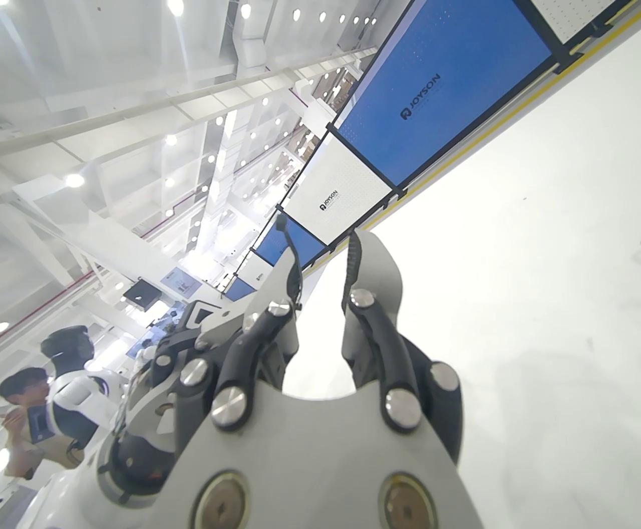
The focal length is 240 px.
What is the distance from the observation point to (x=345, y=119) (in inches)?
88.22

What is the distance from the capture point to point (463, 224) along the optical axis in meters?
0.317

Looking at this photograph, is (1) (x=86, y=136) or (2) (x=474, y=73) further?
(1) (x=86, y=136)

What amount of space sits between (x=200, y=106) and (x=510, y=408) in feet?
24.189

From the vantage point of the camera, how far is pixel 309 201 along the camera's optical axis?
9.466ft

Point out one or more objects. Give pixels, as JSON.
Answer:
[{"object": "black zip tie", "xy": [282, 223]}]

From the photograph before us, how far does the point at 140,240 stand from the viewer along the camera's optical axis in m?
4.776

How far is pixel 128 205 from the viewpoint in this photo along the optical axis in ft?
19.479

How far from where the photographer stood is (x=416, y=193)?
2145 mm

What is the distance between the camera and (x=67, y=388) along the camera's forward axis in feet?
3.377

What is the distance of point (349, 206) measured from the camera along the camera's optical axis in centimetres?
275.4

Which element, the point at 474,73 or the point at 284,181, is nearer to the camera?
the point at 474,73

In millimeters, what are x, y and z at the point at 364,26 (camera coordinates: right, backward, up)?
(1305, -7391, 7447)

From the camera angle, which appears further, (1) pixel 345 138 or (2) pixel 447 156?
(1) pixel 345 138

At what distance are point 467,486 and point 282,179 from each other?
7877 mm

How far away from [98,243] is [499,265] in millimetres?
6425

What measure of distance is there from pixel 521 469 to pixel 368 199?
263.5 cm

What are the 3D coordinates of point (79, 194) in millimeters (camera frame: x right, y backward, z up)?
(-5404, -4862, 1303)
